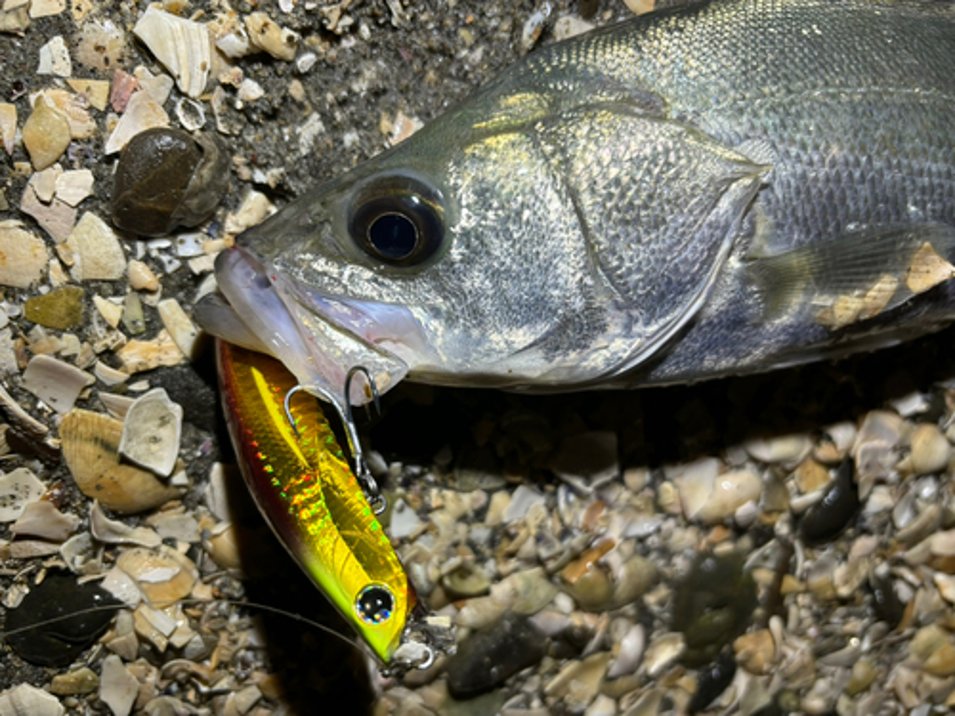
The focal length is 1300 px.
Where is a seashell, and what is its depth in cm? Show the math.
Position in the image: (107, 466)
Edge pixels: (63, 419), (149, 506)
Size in pixels = √((149 − 63)² + (506 − 419)²) = 122 px
True size ≈ 2.3 cm
Distance = focal length × true size / size in pixels = 1300 × 2.3 / 122 = 24.5 cm
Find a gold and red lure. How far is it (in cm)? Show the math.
Position in the image: (323, 508)
Edge pixels: (220, 340), (419, 665)
Size in pixels = √((419 − 220)² + (665 − 340)²) = 381 px
True size ≈ 6.4 cm
Distance = focal length × true size / size in pixels = 1300 × 6.4 / 381 = 21.8 cm
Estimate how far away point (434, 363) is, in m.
0.209
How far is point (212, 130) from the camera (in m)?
0.245
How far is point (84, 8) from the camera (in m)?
0.240
